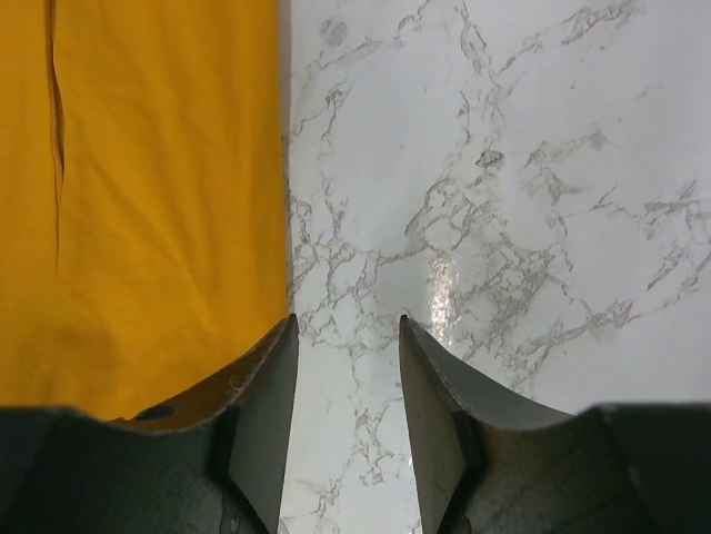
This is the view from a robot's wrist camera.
Operator: Estimate how far the surface at 186,68 lies from the surface at 396,302 in the physical scene. I need it in cm.
Robot: 15.2 centimeters
Operator: I'd like the distance from the camera to the surface at 590,168. I need it in cm.
Robot: 20.3 centimeters
Operator: How far off is the surface at 290,126 from whoever took this picture? I need it in cm.
Robot: 21.2 centimeters
Operator: Is the gap between the camera and the surface at 396,302 smaller than 50 centimeters?
Robot: yes
Operator: I need to know which of the surface at 541,407 and the surface at 363,196 is farther from the camera.
Robot: the surface at 363,196
Operator: Tell me the distance between the surface at 363,196 and the surface at 290,126. I need it in cm.
Robot: 4.9 centimeters
